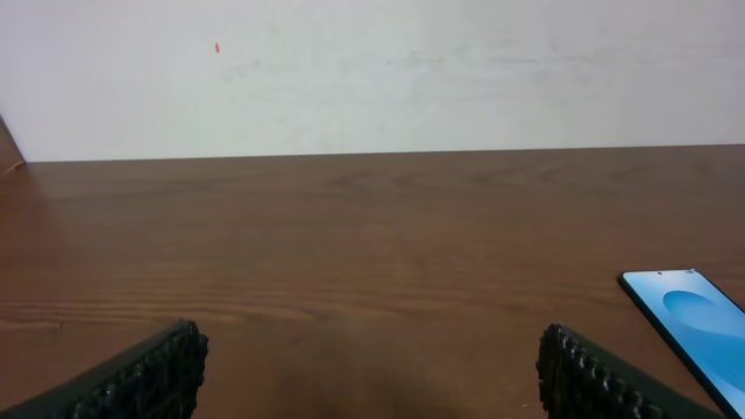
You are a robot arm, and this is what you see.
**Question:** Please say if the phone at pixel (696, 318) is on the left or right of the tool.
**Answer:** right

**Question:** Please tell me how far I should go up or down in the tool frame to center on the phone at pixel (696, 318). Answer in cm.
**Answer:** 14 cm down

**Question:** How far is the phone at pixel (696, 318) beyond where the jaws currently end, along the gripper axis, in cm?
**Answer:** 16 cm

